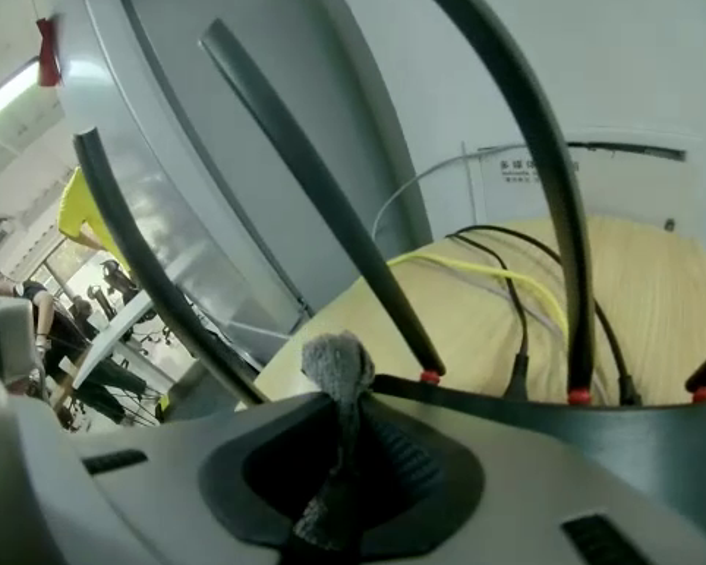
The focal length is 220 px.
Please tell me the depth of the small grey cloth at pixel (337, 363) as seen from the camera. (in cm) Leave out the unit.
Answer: 10.5
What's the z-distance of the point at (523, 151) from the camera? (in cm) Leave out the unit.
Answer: 22.8
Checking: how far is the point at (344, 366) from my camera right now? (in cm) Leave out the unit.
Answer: 10.4
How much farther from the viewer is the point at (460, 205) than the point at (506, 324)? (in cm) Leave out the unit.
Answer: 19.3
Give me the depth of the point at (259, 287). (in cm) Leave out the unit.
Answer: 27.8
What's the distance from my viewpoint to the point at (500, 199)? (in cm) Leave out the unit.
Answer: 29.6
